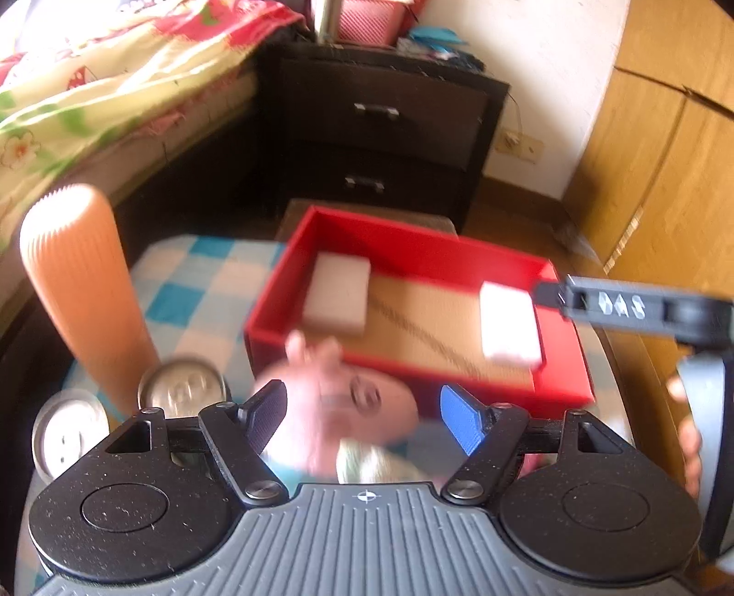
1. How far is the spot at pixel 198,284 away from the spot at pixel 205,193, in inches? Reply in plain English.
A string stretched from the spot at pixel 198,284 to the spot at pixel 205,193 would measure 11.7in.
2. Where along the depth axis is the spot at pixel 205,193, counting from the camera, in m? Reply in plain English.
The distance between the lens and the spot at pixel 205,193 is 0.552m.
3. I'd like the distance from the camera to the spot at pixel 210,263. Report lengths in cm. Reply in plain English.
From the viewpoint of this photo, the spot at pixel 210,263 is 36.9cm away.
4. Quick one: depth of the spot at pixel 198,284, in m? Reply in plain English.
The spot at pixel 198,284 has a depth from the camera of 0.344m.
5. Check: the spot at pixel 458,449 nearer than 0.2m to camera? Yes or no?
no
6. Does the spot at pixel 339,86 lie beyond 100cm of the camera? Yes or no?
no
